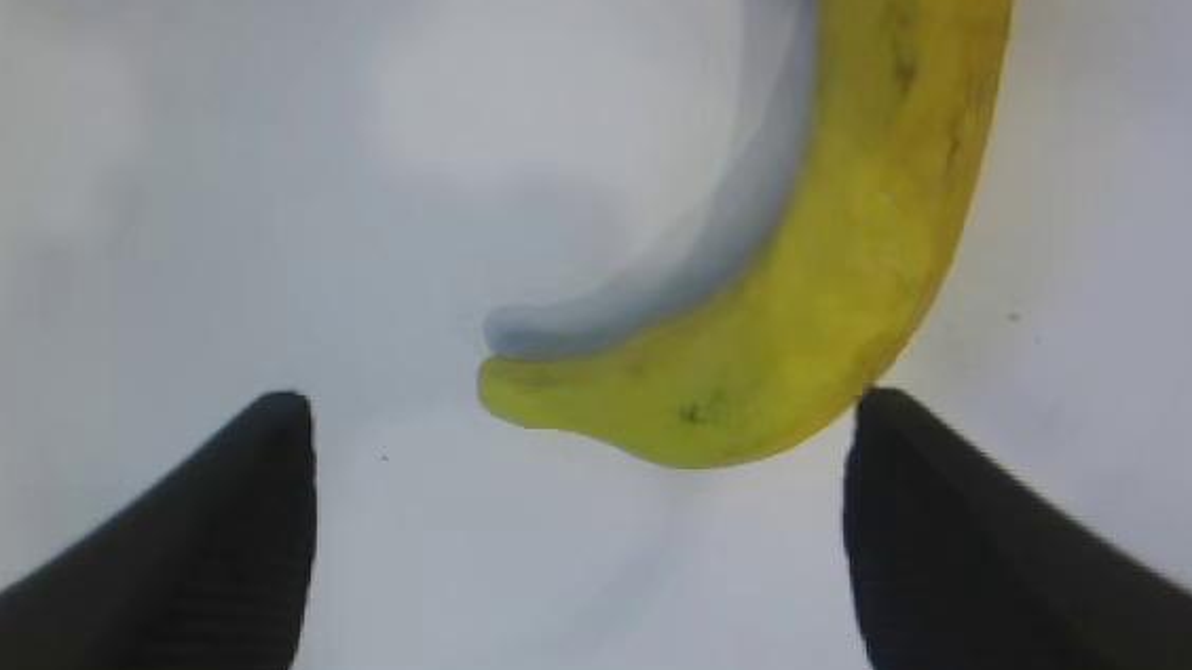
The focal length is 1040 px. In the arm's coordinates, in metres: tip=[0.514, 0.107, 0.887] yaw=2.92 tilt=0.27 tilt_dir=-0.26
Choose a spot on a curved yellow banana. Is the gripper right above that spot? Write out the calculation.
Curved yellow banana: pixel (742, 375)
Spot straight below the gripper: (721, 170)
Offset right in the picture ≈ 0.011 m
Offset up in the picture ≈ -0.030 m
Picture right, in the arm's axes = (cos(yaw), sin(yaw)) = (cos(2.92), sin(2.92)) = (-0.976, 0.220)
Picture up, in the arm's axes = (-sin(yaw), cos(yaw)) = (-0.220, -0.976)
Move = offset right * picture right + offset up * picture up = 0.011 * (-0.976, 0.220) + (-0.030) * (-0.220, -0.976) = (-0.004, 0.032) m
New position = tip + move = (0.514, 0.107) + (-0.004, 0.032) = (0.510, 0.139) m
Distance to move = sqrt((-0.004)^2 + 0.032^2) = 0.032 m
Lined up (within 0.02 m)? 0.032 >= 0.02, so no
